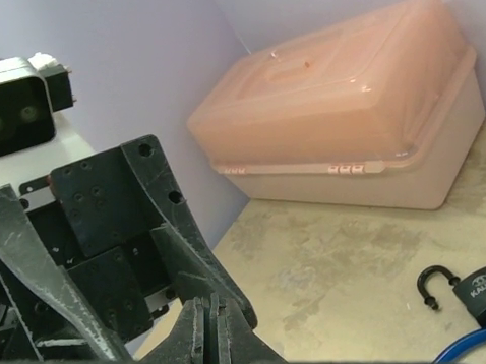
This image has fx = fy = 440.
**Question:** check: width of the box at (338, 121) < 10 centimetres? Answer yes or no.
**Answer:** no

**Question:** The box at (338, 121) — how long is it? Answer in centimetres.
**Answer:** 41.3 centimetres

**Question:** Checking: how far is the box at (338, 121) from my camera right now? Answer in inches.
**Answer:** 21.1 inches

